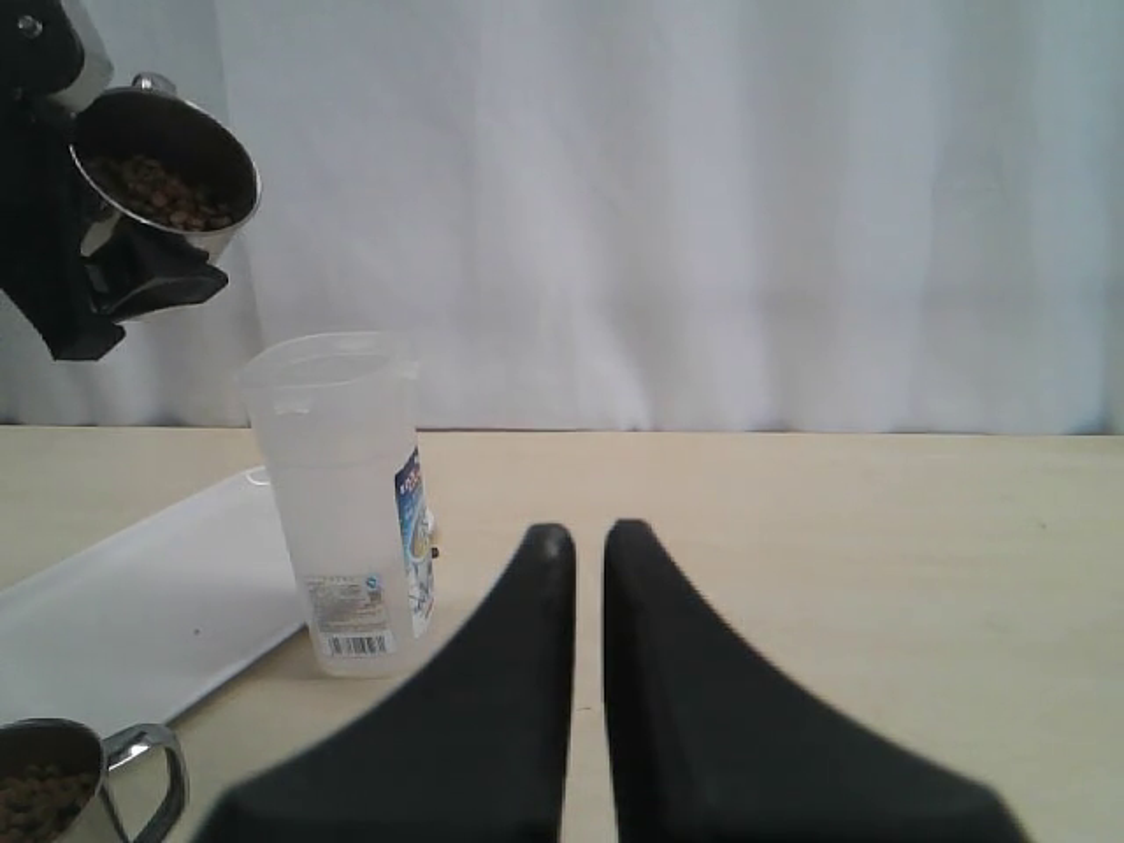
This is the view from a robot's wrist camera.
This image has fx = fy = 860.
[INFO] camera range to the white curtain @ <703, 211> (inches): 25.3
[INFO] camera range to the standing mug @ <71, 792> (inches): 12.7
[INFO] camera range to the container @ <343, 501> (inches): 15.9
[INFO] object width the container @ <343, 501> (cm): 6.8
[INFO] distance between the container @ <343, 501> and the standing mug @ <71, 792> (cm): 14.9
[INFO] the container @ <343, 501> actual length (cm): 17.6
